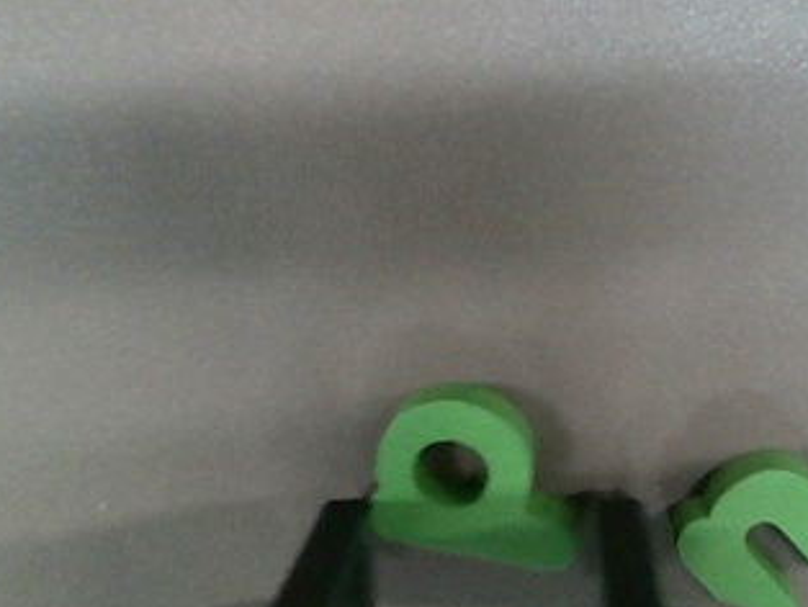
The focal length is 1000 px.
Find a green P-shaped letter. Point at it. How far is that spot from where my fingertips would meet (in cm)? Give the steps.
Where the fingertips would meet: at (483, 549), depth: about 16.4 cm
Green P-shaped letter: at (500, 518), depth: about 14.5 cm
Ahead = object depth - fingertip depth = 14.5 - 16.4 = -1.9 cm
Right of the fingertips: about 0.4 cm
Down from the fingertips: about -1.1 cm
Straight-line distance = sqrt(ahead^2 + right^2 + down^2) = sqrt((-1.9)^2 + 0.4^2 + (-1.1)^2) = 2.2 cm
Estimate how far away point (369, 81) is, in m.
0.149
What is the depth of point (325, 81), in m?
0.150
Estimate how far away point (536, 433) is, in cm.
15.4
